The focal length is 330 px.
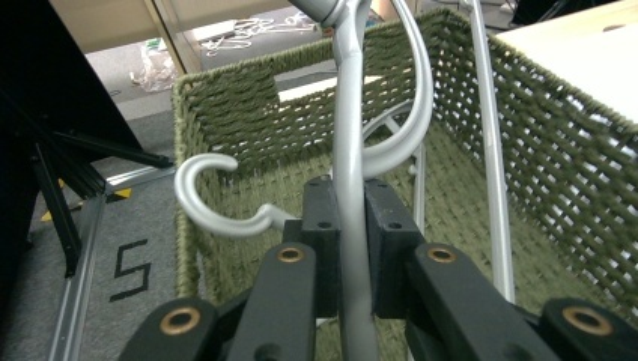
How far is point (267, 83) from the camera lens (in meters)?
0.289

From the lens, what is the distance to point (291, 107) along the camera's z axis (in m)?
0.315

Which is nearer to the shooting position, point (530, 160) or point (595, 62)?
point (530, 160)

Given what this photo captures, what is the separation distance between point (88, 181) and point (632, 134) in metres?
1.400

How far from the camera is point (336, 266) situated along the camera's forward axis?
83mm

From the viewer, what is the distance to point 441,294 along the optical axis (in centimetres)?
6.2

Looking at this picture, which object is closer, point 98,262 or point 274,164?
point 274,164

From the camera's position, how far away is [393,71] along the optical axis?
329mm

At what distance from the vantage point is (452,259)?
7.3 centimetres

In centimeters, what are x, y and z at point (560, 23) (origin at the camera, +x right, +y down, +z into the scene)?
(40.3, -26.3, 54.0)

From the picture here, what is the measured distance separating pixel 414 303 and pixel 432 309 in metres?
0.013

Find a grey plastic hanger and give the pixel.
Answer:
[346, 113]

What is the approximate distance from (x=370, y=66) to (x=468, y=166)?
136mm

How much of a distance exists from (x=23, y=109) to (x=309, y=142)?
3.495 feet

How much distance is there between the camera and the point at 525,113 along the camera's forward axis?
0.241 meters

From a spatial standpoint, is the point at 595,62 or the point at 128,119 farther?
the point at 128,119

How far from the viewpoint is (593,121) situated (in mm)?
195

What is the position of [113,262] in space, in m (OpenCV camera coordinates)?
(-0.643, 0.256, 1.015)
